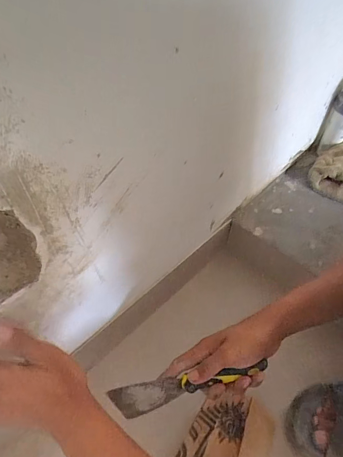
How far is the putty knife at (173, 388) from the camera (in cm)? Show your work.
Edge pixels: (110, 401), (267, 366)
True size across the line of sight ≈ 20.4 cm
Size in pixels = √((267 - 110)² + (401 - 366)²) = 161 px
Focal length ≈ 330 px
Depth = focal length · true size / size in pixels = 330 · 20.4 / 161 = 41.8 cm
